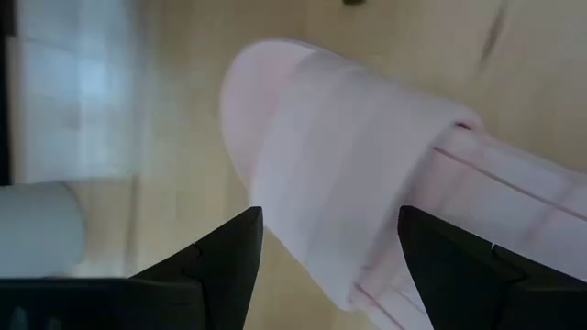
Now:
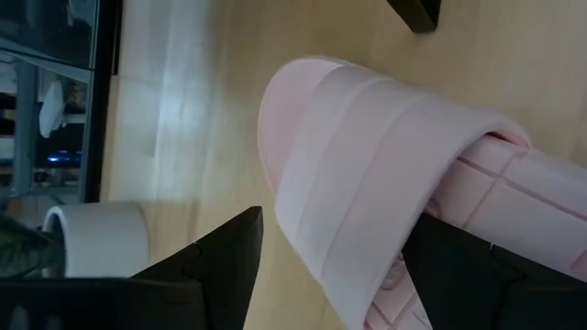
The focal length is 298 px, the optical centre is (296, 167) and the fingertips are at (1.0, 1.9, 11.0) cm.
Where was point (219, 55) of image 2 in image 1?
[145, 15]
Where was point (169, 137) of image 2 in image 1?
[95, 108]
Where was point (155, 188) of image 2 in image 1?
[85, 165]
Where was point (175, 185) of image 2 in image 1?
[109, 160]
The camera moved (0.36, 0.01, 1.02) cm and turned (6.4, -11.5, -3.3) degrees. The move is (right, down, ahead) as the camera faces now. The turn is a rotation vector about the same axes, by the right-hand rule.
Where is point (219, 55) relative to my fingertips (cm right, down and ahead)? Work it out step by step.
Same point in image 1: (145, 15)
Lens distortion: small
With the camera's turn undone = (145, 15) rotated by (-6.4, 11.5, 3.3) degrees = (226, 58)
Parallax in x = 226 - 219 = 7 px, too small to triangulate
Estimated depth ≈ 26.2 cm
Right of the camera = (x - centre x) · depth / focal length = (219 - 296) · 26.2 / 298 = -6.8 cm
Down from the camera = (y - centre y) · depth / focal length = (55 - 167) · 26.2 / 298 = -9.8 cm
Offset = (right, down, depth) - fingertips = (-6.8, -9.8, 26.2) - (1.0, 1.9, 11.0) = (-7.8, -11.7, 15.2) cm
If I closed now, would that point be between the fingertips? no
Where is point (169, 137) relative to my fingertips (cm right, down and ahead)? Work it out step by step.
Same point in image 1: (95, 108)
Lens distortion: small
With the camera's turn undone = (95, 108) rotated by (-6.4, 11.5, 3.3) degrees = (177, 138)
Parallax in x = 177 - 169 = 8 px, too small to triangulate
Estimated depth ≈ 30.2 cm
Right of the camera = (x - centre x) · depth / focal length = (169 - 296) · 30.2 / 298 = -12.9 cm
Down from the camera = (y - centre y) · depth / focal length = (137 - 167) · 30.2 / 298 = -3.0 cm
Offset = (right, down, depth) - fingertips = (-12.9, -3.0, 30.2) - (1.0, 1.9, 11.0) = (-13.9, -4.9, 19.2) cm
If I closed now, would that point be between the fingertips? no
